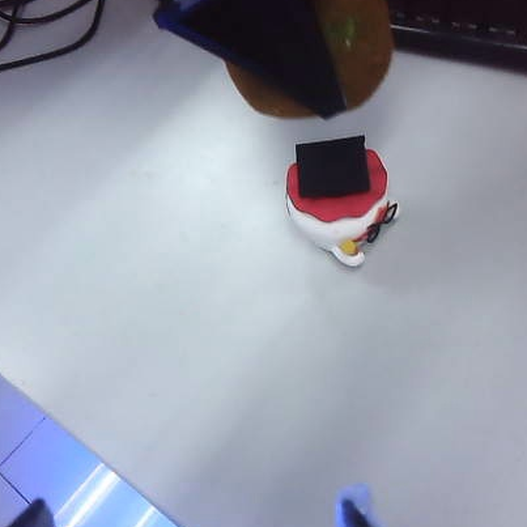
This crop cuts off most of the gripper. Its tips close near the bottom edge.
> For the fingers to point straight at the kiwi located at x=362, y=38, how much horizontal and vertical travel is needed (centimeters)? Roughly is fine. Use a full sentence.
For the TCP to aim directly at the kiwi located at x=362, y=38, the required in-plane correction is 5 cm to the right and 4 cm up.
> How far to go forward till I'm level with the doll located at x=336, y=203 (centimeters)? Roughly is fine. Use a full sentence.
Measured along the approach axis, the fingertips are short of the doll located at x=336, y=203 by 21 cm.
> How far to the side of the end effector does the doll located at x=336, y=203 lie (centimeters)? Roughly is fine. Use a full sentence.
The lateral move that lines the hand up with the doll located at x=336, y=203 is 5 cm to the right.
